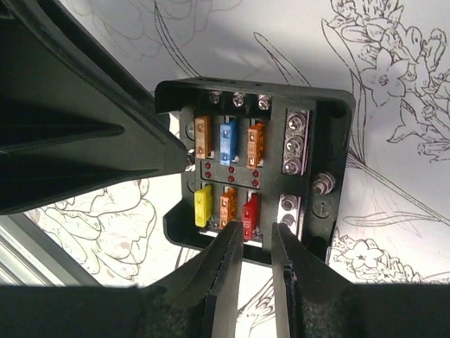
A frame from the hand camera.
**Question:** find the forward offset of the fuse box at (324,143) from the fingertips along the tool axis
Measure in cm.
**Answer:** 3.1 centimetres

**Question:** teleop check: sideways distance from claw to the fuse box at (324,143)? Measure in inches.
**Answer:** 1.3 inches to the right

